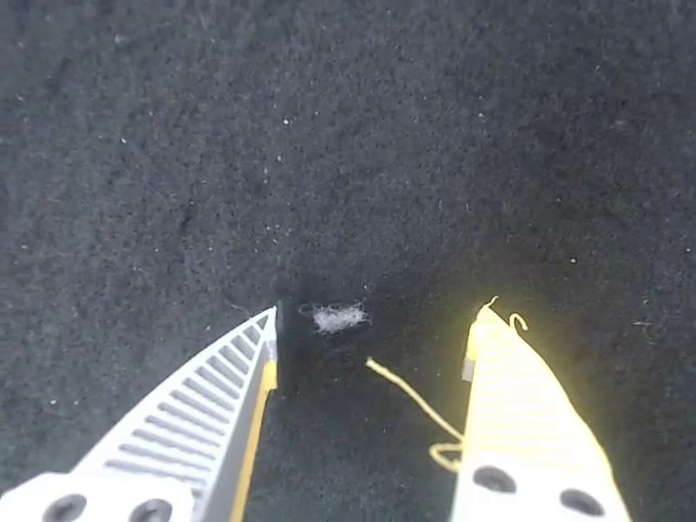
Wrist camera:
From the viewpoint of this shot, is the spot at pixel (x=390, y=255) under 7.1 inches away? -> Yes
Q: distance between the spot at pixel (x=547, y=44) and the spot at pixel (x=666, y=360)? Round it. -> 4 inches
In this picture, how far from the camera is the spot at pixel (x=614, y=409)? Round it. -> 6 inches
